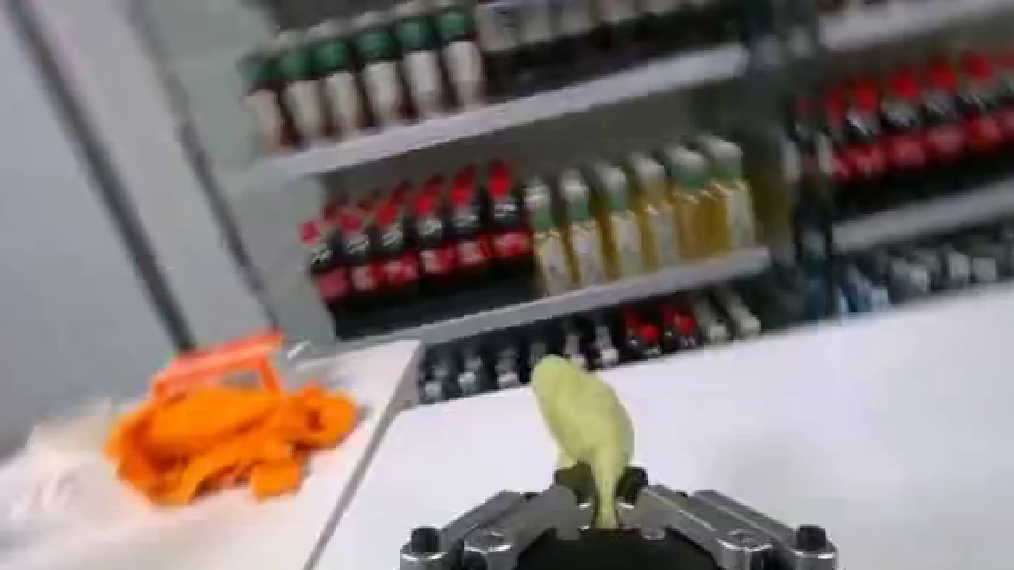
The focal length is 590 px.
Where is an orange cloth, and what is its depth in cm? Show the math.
Position in the image: (211, 438)
Opposite edges: (105, 451), (345, 434)
Span in pixels = √((345 − 105)² + (451 − 434)²) = 241 px
Actual span ≈ 24.1 cm
Depth = focal length × actual span / span in pixels = 590 × 24.1 / 241 = 59.0 cm
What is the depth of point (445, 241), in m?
1.090
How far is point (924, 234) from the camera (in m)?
1.321
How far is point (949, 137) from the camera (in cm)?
107.7
